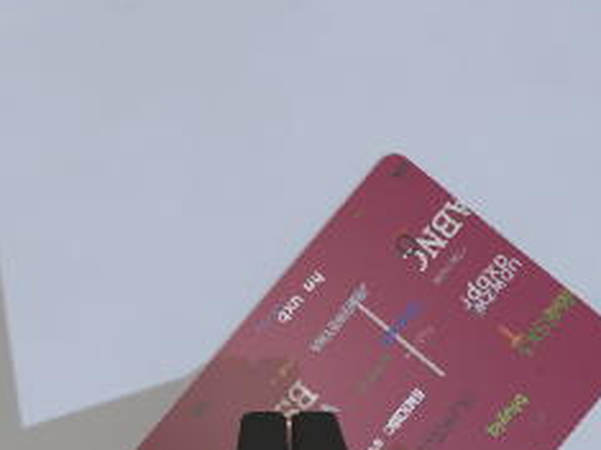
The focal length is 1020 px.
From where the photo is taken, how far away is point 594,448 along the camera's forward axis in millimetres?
175

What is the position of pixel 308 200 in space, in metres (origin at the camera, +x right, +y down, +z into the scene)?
(0.001, -0.004, 0.178)

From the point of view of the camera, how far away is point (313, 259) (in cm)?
17.5

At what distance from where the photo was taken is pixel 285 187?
178 mm

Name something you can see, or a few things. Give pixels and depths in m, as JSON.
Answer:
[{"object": "card", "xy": [410, 392], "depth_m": 0.173}]

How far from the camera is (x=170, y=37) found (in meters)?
0.181

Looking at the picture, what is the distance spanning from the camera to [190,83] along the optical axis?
18.0 centimetres

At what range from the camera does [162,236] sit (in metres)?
0.175

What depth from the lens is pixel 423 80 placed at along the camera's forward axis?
18.2 cm

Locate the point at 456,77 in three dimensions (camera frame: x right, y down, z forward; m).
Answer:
(0.027, -0.025, 0.183)

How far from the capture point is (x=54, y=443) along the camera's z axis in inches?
6.63
